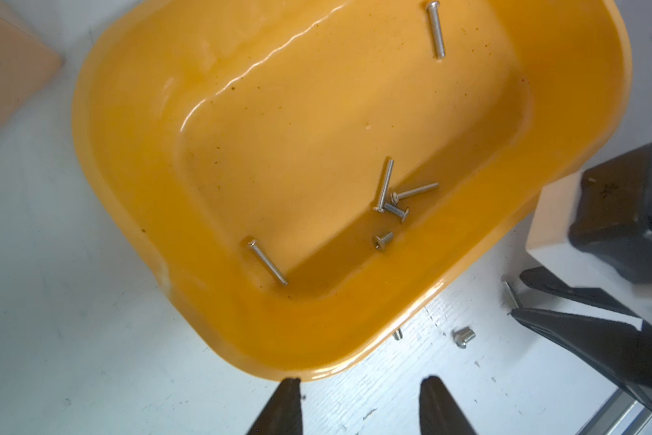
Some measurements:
[INFO] sideways offset of the short screw located at (380, 242) from fingertips: Right: 1.0 centimetres.
[INFO] remaining stroke from the gripper tips to the short screw located at (380, 242): 10.9 centimetres.
